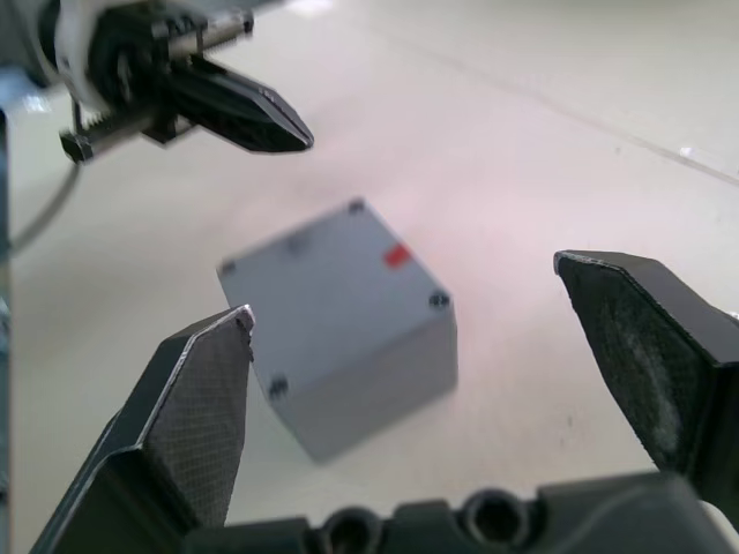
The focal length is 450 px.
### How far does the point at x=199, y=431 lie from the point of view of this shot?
about 0.071 metres

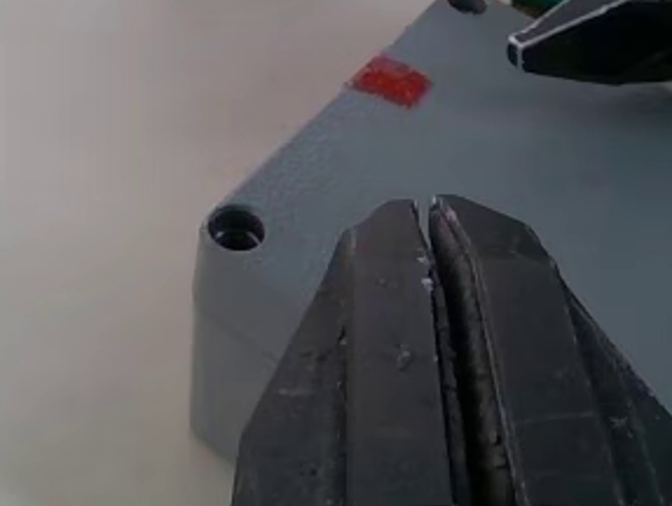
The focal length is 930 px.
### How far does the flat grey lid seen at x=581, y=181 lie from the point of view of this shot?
about 0.142 metres

